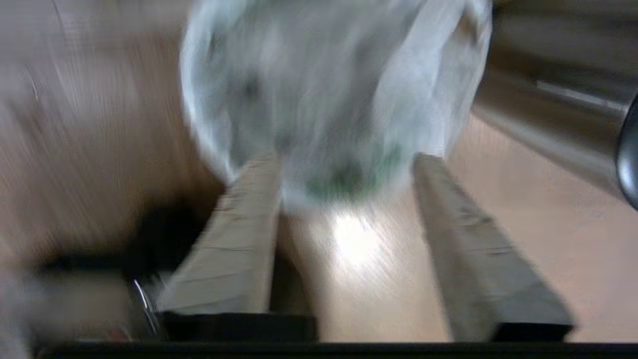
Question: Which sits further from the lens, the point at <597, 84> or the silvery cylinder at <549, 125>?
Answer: It's the silvery cylinder at <549, 125>.

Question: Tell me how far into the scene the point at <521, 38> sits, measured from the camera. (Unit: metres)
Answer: I'd estimate 0.373 m.

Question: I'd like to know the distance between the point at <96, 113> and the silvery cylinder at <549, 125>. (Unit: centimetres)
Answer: roughly 67.2 cm

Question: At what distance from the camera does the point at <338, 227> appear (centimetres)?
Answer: Estimated at 64.8 cm.

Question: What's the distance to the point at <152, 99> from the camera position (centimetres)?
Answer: Somewhere near 54.8 cm.

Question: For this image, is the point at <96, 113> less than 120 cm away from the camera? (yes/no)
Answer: Yes.

